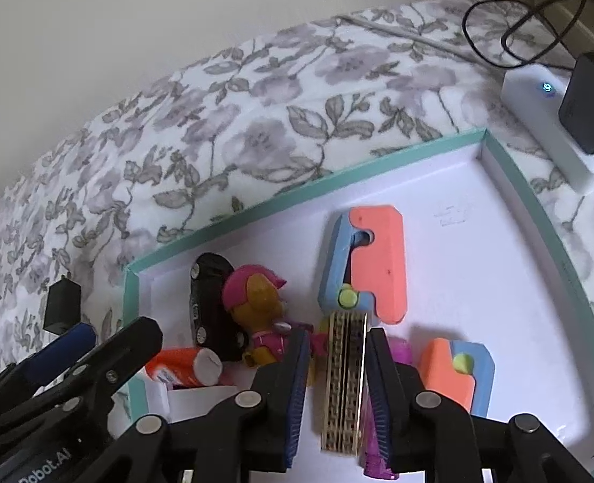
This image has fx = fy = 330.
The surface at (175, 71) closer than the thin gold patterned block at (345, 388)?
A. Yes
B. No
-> B
